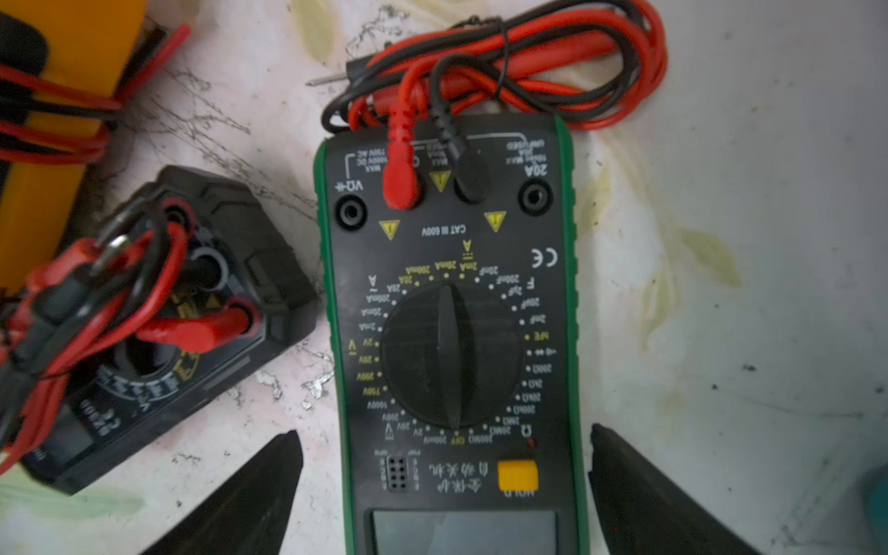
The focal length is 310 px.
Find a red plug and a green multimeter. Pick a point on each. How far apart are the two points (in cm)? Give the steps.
Red plug: at (399, 176), depth ≈ 8.5 cm
Green multimeter: at (451, 292), depth ≈ 9.3 cm
Offset across the image ≈ 3.3 cm
Depth offset = 9.3 - 8.5 = 0.8 cm
Total distance = √(offset across the image² + depth offset²) = √(3.3² + 0.8²) = 3.4 cm
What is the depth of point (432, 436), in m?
0.100
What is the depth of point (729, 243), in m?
0.113
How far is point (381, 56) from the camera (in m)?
0.097
